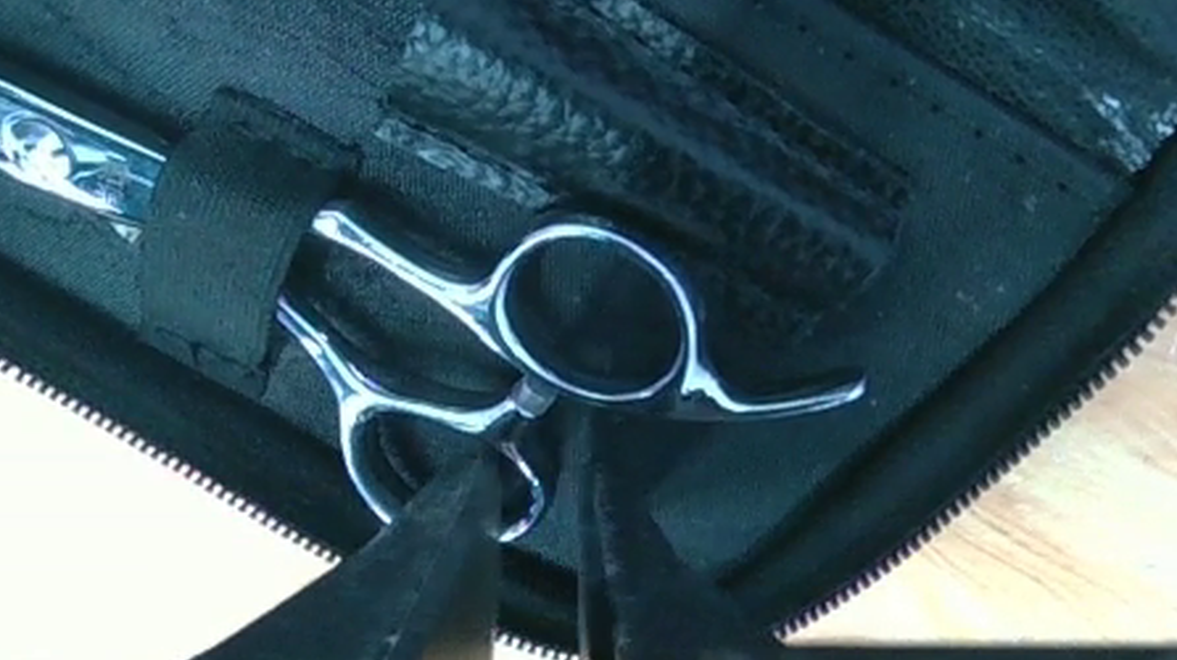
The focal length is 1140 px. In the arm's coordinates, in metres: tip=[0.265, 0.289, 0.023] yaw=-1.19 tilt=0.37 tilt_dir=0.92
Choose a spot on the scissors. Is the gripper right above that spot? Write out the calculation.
Scissors: at (679, 394)
Going straight down, the gripper lands at: (534, 484)
Gap right in the picture ≈ 0.019 m
Gap up in the picture ≈ 0.017 m
Picture right, in the arm's axes = (cos(yaw), sin(yaw)) = (cos(-1.19), sin(-1.19)) = (0.372, -0.928)
Picture up, in the arm's axes = (-sin(yaw), cos(yaw)) = (0.928, 0.372)
Move = gap right × picture right + gap up × picture up = 0.019 × (0.372, -0.928) + 0.017 × (0.928, 0.372) = (0.023, -0.011) m
Target = tip + move = (0.265, 0.289) + (0.023, -0.011) = (0.288, 0.278) m
Distance to move = √(0.023² + (-0.011)²) = 0.025 m
Lined up (within 0.02 m)? 0.025 ≥ 0.02, so no
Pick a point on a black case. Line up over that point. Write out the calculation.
Black case: at (898, 3)
Going straight down, the gripper lands at: (534, 484)
Gap right in the picture ≈ 0.038 m
Gap up in the picture ≈ 0.063 m
Picture right, in the arm's axes = (cos(yaw), sin(yaw)) = (cos(-1.19), sin(-1.19)) = (0.372, -0.928)
Picture up, in the arm's axes = (-sin(yaw), cos(yaw)) = (0.928, 0.372)
Move = gap right × picture right + gap up × picture up = 0.038 × (0.372, -0.928) + 0.063 × (0.928, 0.372) = (0.073, -0.012) m
Target = tip + move = (0.265, 0.289) + (0.073, -0.012) = (0.338, 0.277) m
Distance to move = √(0.073² + (-0.012)²) = 0.074 m
Lined up before moving (within 0.02 m)? 0.074 ≥ 0.02, so no
